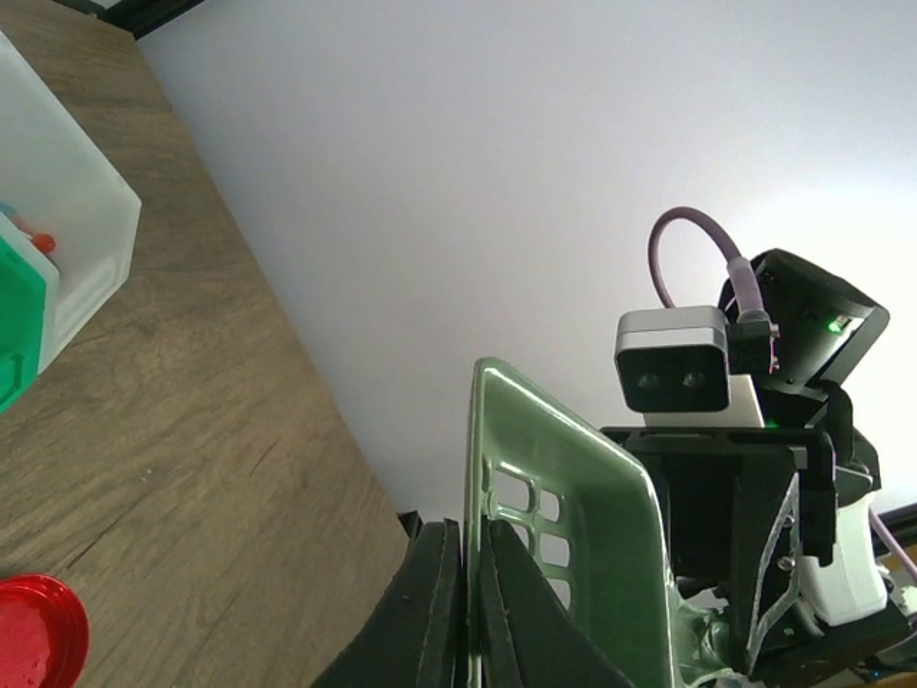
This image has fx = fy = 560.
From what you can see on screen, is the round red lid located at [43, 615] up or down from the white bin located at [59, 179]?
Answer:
Down.
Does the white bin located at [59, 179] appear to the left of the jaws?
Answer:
Yes.
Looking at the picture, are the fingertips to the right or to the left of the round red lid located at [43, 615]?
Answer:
Right.
